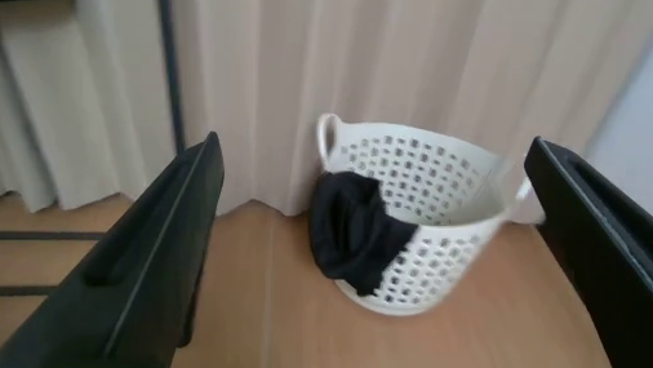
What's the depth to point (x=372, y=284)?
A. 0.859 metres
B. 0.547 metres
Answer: A. 0.859 metres
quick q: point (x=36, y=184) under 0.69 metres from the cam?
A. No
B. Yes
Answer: A. No
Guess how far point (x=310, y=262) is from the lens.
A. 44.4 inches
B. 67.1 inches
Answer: A. 44.4 inches
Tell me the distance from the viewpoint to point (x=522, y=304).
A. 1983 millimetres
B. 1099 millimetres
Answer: B. 1099 millimetres
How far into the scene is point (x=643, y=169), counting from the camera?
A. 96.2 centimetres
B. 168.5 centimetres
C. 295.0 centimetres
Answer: A. 96.2 centimetres
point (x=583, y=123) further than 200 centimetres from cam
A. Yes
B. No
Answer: B. No
